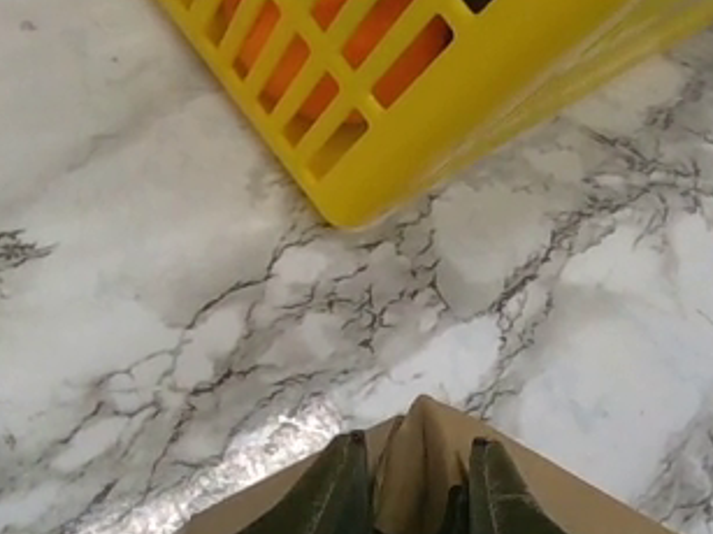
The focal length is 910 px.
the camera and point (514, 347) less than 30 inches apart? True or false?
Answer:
True.
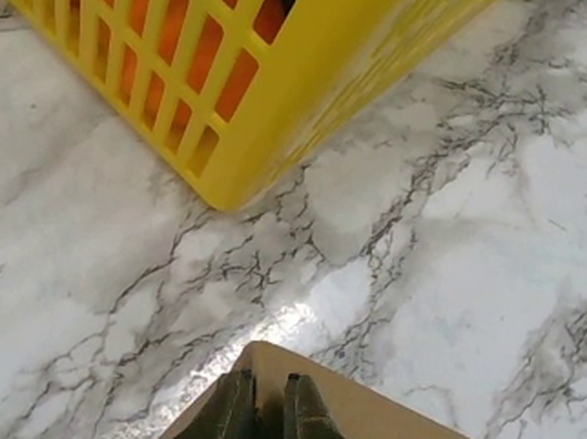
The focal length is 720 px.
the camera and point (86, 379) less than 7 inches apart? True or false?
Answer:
False.
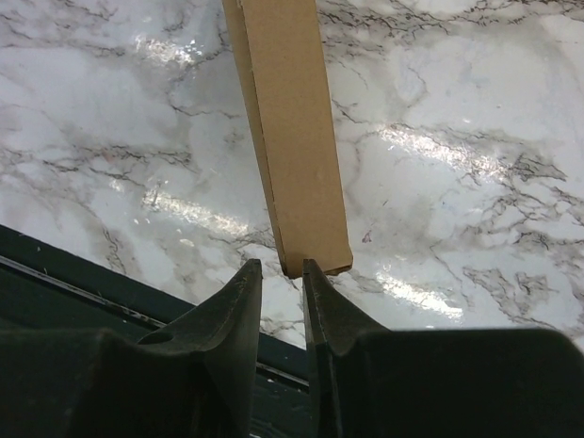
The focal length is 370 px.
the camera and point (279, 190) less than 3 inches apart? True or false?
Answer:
False.
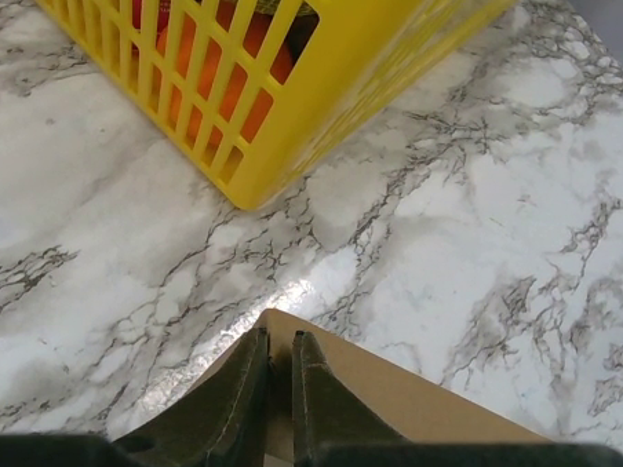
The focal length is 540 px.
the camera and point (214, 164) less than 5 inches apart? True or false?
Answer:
False.
